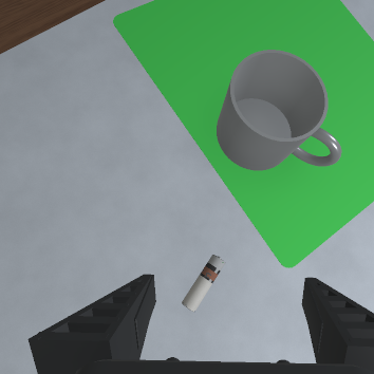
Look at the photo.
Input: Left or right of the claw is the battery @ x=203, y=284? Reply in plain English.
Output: Left, I think.
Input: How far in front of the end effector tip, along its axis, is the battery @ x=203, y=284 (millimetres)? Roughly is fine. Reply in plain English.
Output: Approx. 92 millimeters.
